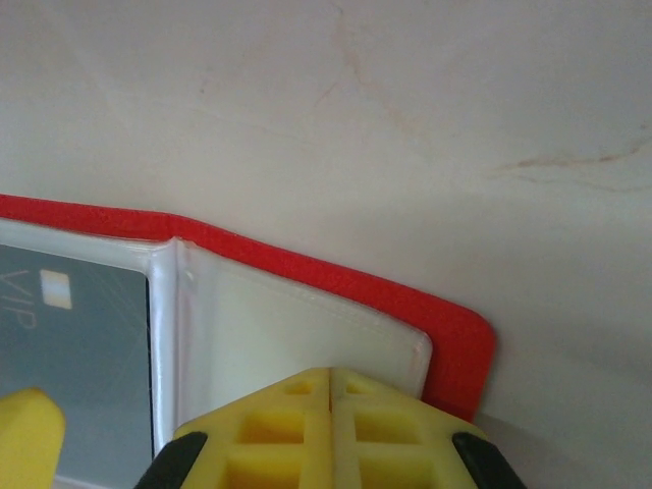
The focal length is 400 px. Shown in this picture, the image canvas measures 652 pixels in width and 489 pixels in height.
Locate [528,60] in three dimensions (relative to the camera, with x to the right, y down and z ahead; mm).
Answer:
(33, -30, 65)

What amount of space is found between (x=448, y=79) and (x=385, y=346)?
0.180 ft

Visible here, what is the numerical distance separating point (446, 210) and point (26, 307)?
11.8cm

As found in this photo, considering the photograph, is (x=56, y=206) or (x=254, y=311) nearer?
(x=254, y=311)

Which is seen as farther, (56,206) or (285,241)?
(56,206)

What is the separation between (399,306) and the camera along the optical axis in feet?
0.279

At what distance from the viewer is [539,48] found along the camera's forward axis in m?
0.064

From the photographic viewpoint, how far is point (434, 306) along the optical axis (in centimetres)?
8.2

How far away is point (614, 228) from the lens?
0.065m

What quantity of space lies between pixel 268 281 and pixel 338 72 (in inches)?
1.96

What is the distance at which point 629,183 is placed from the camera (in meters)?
0.062

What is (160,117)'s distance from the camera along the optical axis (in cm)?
10.9

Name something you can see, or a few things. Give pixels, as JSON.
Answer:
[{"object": "unfilled clear pocket", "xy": [307, 325]}]

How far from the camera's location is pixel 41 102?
0.134m

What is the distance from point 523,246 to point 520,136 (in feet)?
0.064

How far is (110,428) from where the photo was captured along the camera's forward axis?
12.5cm

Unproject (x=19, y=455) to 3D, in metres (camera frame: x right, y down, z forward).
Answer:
(-0.063, 0.043, 0.082)

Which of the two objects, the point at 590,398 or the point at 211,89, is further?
the point at 211,89
